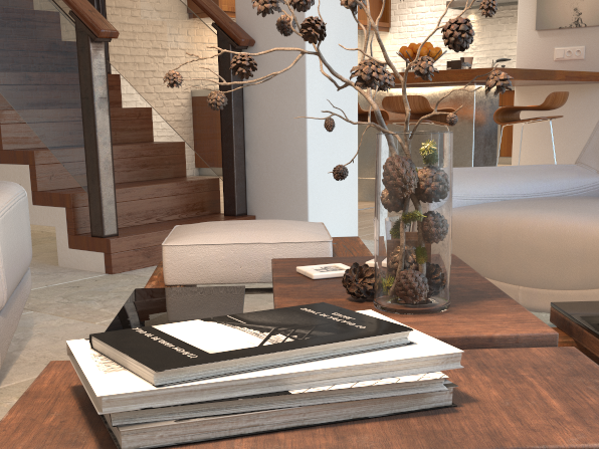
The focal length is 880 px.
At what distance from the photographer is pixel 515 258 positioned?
228 cm

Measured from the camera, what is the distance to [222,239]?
81.8 inches

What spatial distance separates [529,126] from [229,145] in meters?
4.29

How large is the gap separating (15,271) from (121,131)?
8.60 ft

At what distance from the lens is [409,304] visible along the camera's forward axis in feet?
4.41

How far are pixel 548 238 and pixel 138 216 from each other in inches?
102

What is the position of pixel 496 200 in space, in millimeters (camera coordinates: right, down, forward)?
(590, -68, 2665)

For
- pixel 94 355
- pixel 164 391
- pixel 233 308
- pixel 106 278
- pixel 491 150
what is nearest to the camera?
pixel 164 391

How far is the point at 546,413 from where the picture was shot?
2.98 ft

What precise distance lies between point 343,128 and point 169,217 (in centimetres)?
101

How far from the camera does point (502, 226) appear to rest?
2310 mm

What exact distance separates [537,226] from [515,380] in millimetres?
1258

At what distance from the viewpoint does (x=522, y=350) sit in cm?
115

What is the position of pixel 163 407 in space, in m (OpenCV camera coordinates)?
(-0.13, 0.18, 0.83)

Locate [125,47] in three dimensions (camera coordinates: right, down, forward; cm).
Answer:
(-98, -98, 505)

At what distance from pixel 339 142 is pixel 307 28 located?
10.7 ft

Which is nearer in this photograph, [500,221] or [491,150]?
[500,221]

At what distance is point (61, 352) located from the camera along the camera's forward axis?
2.62m

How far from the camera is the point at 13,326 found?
7.80 feet

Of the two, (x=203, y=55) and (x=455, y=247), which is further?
(x=203, y=55)

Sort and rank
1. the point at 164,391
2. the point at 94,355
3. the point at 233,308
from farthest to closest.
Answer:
the point at 233,308
the point at 94,355
the point at 164,391

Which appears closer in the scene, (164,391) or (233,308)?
(164,391)

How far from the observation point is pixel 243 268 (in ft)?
6.77
